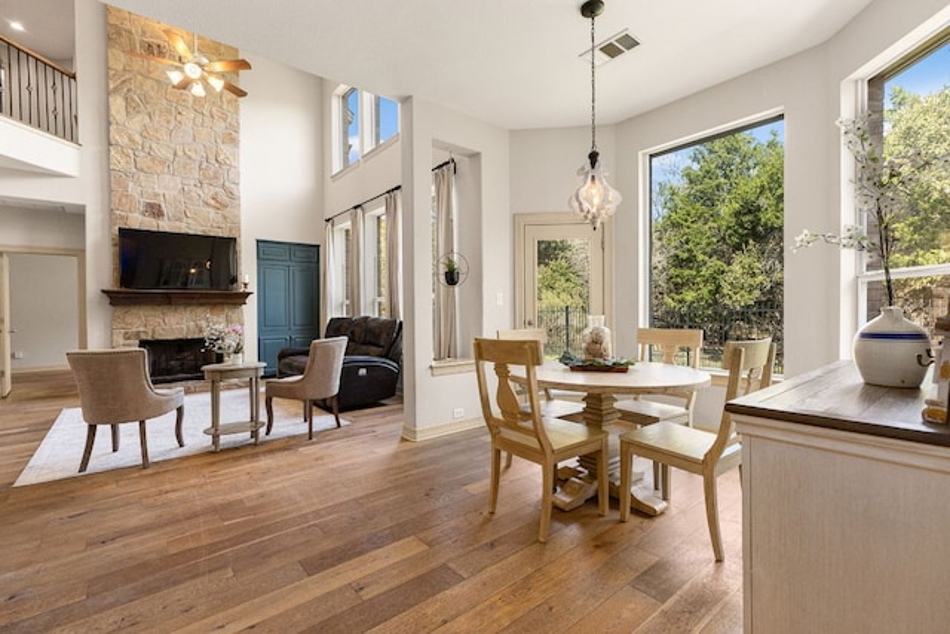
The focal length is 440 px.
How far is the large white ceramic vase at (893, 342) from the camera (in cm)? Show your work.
Edge pixels: (893, 306), (893, 387)
Real span: about 24.7 cm
Span in the image = 387 - 306 = 81 px
Depth = focal length * real span / span in the image = 440 * 24.7 / 81 = 134.2 cm
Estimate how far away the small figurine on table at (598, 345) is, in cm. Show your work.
Edge pixels: (596, 326), (596, 360)
Real span: about 21.4 cm
Span in the image = 360 - 326 = 34 px
Depth = focal length * real span / span in the image = 440 * 21.4 / 34 = 276.9 cm
